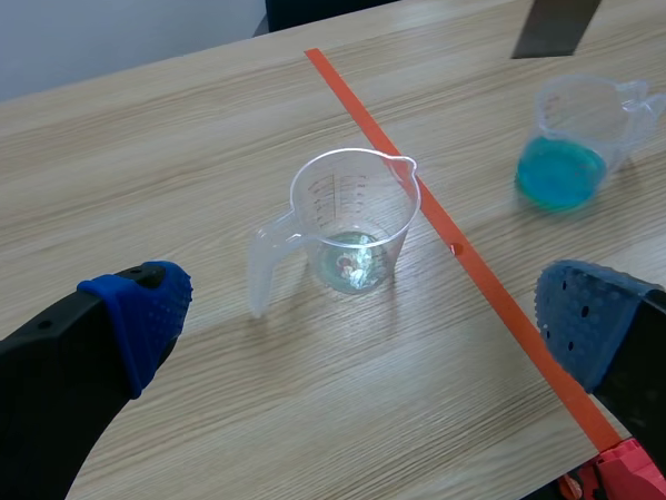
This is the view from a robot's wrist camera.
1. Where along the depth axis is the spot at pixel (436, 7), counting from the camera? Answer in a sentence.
The distance from the camera to the spot at pixel (436, 7) is 0.632 m.
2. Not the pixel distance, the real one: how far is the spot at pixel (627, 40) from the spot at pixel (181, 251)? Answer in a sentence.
In the real scene, the spot at pixel (627, 40) and the spot at pixel (181, 251) are separated by 0.618 m, point to point.
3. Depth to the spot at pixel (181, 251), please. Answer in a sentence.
In camera coordinates, the spot at pixel (181, 251) has a depth of 0.397 m.
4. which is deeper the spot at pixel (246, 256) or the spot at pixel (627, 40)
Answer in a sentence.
Of the spot at pixel (246, 256) and the spot at pixel (627, 40), the one farther from the camera is the spot at pixel (627, 40).
